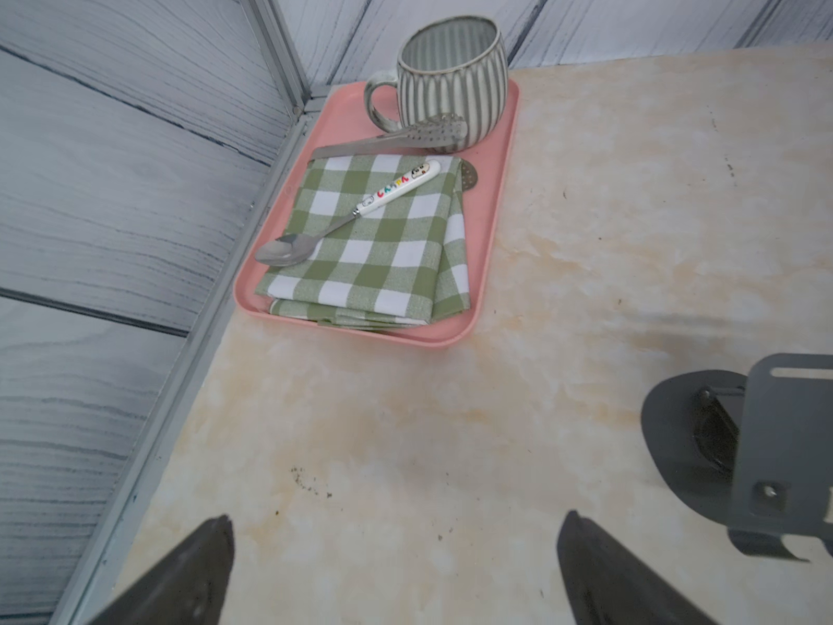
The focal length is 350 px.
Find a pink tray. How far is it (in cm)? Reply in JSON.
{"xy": [341, 125], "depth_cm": 41.0}
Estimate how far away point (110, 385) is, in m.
0.317
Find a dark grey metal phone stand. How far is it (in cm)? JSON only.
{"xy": [756, 440], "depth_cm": 16.0}
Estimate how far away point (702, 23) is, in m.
0.333
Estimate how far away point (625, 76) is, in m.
0.352
